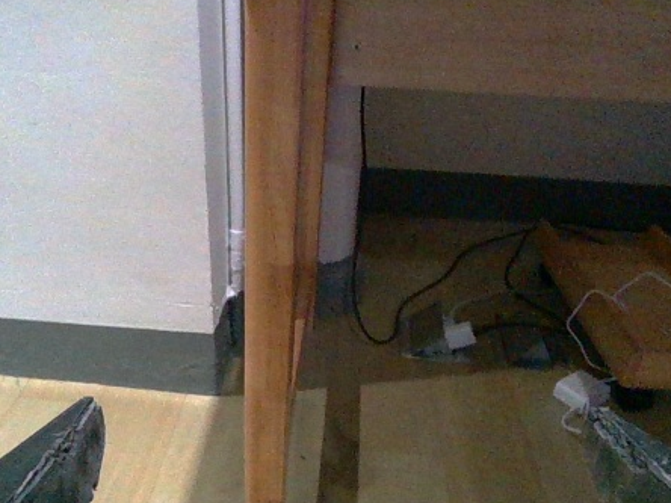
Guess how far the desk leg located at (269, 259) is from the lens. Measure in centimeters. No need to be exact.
43 cm, roughly.
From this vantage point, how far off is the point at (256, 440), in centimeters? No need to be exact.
I'd say 52 cm.
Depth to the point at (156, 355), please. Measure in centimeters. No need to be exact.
83 cm or so.
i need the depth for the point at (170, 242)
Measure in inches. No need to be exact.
30 in.
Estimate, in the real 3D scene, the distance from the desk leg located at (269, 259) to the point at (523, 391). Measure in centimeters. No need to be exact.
65 cm or so.
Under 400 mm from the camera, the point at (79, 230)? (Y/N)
N
